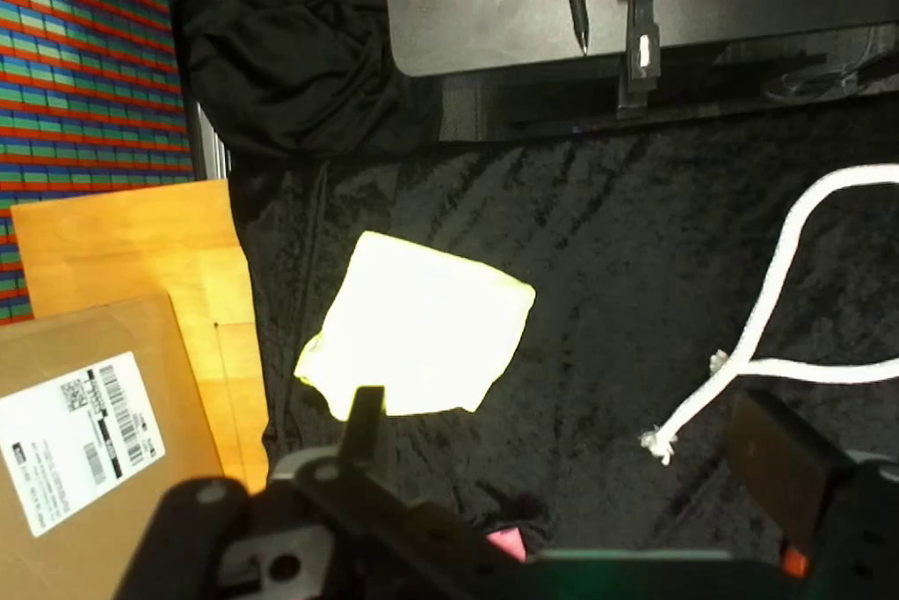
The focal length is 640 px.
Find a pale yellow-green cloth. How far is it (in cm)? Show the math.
Pixel: (419, 335)
Edge pixels: (334, 302), (492, 381)
Span in the image = sqrt((492 - 334)^2 + (381 - 302)^2) = 177 px
Actual span: about 16.4 cm
Depth = focal length * actual span / span in the image = 640 * 16.4 / 177 = 59.3 cm
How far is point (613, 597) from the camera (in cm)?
8.7
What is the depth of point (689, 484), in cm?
58.2
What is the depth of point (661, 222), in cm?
54.6
